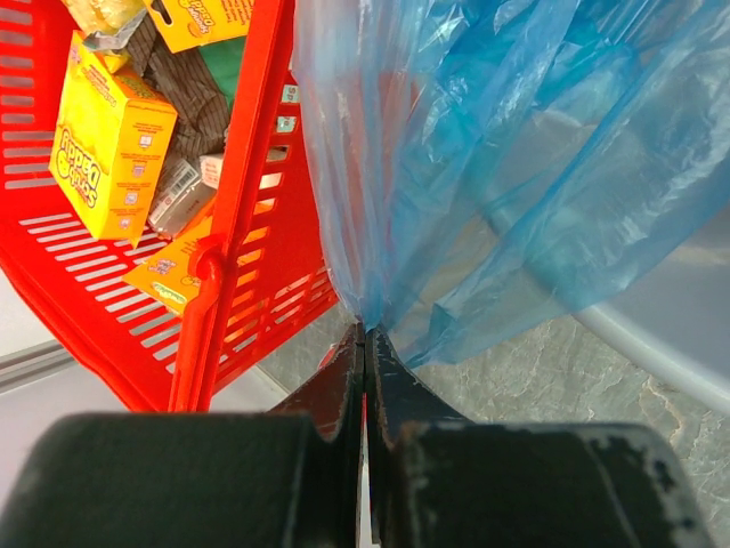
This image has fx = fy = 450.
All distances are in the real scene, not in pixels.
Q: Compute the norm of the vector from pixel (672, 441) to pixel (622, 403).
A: 43 mm
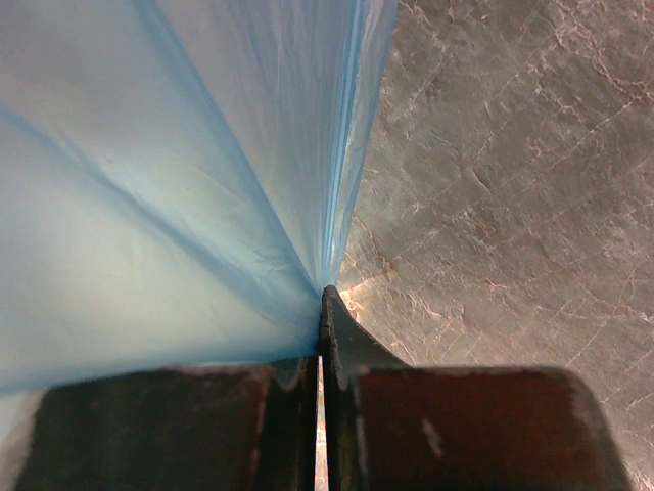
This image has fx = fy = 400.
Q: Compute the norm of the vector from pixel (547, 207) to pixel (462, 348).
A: 65 mm
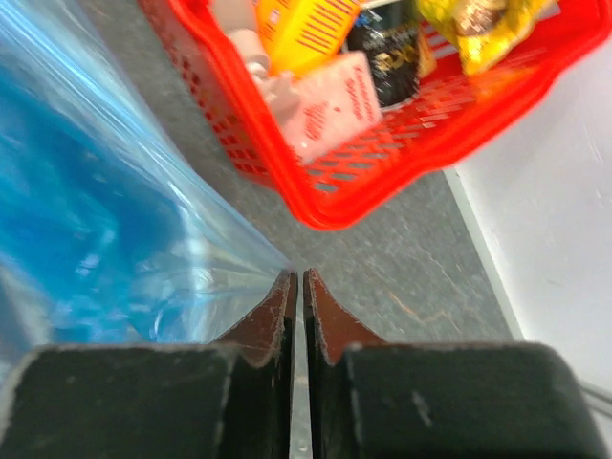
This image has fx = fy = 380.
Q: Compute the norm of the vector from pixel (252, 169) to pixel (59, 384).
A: 313 mm
